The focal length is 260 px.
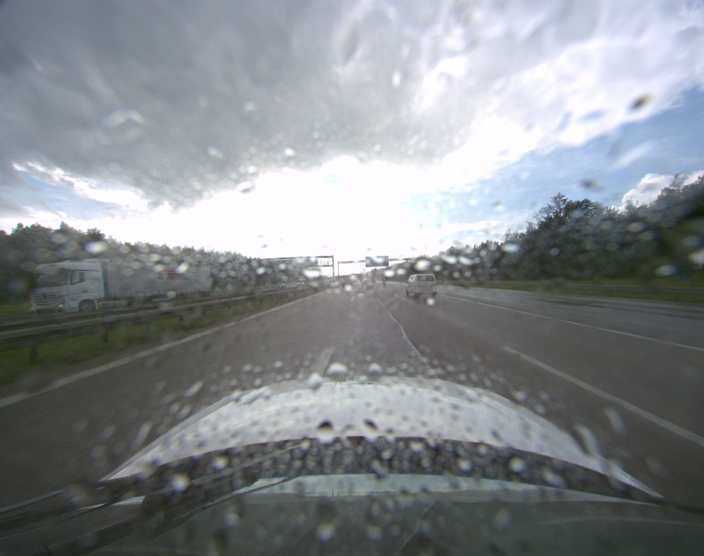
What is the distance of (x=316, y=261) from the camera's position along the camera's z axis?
242ft

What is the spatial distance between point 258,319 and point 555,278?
4361 centimetres

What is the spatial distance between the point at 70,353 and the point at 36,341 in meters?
0.72

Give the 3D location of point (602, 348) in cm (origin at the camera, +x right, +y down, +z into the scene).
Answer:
(502, 145, 538)

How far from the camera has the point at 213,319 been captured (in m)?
9.81

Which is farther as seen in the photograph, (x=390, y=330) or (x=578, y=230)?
(x=578, y=230)

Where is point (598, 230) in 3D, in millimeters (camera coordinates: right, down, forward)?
(36532, -6838, 39898)

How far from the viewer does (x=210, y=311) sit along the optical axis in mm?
11383

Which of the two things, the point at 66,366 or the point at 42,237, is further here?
the point at 42,237

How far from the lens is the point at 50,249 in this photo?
41.1 meters

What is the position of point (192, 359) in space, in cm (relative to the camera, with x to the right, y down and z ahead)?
(-317, 159, 509)

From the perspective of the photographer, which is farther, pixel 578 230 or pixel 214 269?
pixel 578 230

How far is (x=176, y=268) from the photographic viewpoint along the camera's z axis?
89.9 feet

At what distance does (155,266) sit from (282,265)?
4966 centimetres

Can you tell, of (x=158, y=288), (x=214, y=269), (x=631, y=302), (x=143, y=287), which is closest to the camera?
(x=631, y=302)

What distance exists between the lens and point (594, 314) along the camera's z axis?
9.70 m

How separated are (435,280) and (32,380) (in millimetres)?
18117

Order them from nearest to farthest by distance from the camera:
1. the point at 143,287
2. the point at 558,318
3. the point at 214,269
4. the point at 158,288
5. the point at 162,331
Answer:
the point at 162,331 → the point at 558,318 → the point at 143,287 → the point at 158,288 → the point at 214,269

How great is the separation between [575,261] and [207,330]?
141ft

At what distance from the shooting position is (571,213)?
136ft

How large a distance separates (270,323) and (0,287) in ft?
198

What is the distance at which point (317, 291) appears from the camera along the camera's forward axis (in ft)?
107

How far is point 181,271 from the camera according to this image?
91.8 ft
